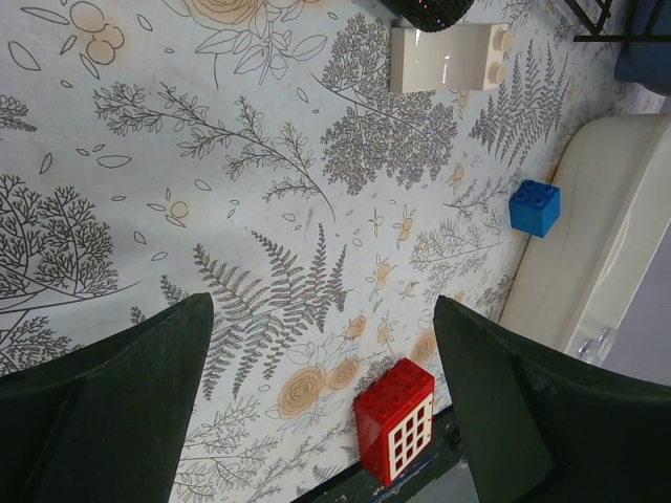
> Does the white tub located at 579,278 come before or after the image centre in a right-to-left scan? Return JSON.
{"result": "before"}
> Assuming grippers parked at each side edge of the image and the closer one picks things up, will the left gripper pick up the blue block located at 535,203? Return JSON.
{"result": "no"}
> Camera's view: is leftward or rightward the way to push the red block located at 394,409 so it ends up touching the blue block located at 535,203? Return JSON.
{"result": "rightward"}
